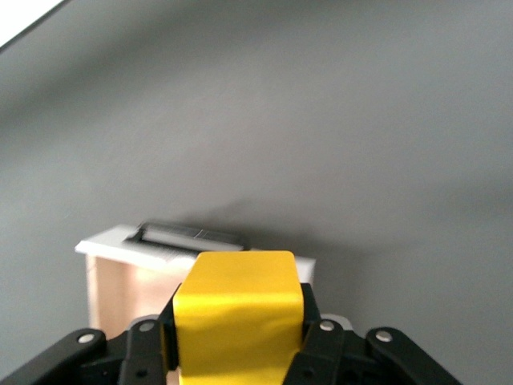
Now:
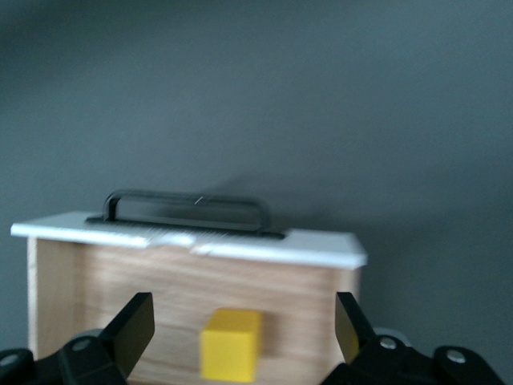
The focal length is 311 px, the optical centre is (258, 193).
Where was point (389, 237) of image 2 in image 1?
[362, 256]
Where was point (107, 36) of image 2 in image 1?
[140, 85]
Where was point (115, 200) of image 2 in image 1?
[145, 224]
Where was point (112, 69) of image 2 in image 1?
[144, 111]
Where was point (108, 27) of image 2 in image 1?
[140, 78]
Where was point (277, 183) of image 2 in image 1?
[272, 206]
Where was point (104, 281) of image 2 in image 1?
[140, 277]
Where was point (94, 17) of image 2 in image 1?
[130, 70]
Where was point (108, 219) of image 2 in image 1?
[140, 238]
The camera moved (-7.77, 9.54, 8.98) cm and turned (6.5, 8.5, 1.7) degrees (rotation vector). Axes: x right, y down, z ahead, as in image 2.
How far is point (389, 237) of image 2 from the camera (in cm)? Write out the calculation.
In image 1: (362, 256)
Lens distortion: small
Corrected for the turn = (362, 256) rotated by (-6.5, -8.5, -1.7) degrees = (317, 288)
Shift in x = 317 - 389 = -72 px
Pixels from centre = 317 - 258 = 59 px
Depth = (focal length · move right - pixels from centre · move ahead) / shift = (311 · (-7.77) - 59 · 8.98) / (-72) = (-2416.47 - 529.82) / (-72) = -2946.29 / (-72) = 40.9 cm
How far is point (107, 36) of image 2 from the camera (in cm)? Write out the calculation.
In image 1: (140, 85)
Lens distortion: small
Corrected for the turn = (140, 85) rotated by (-6.5, -8.5, -1.7) degrees = (86, 121)
Shift in y = 121 - 36 = 85 px
Pixels from centre = 121 - 193 = -72 px
Depth = (focal length · move down - pixels from centre · move ahead) / shift = (311 · 9.54 - (-72) · 8.98) / 85 = (2966.94 - (-646.56)) / 85 = 3613.5 / 85 = 42.5 cm
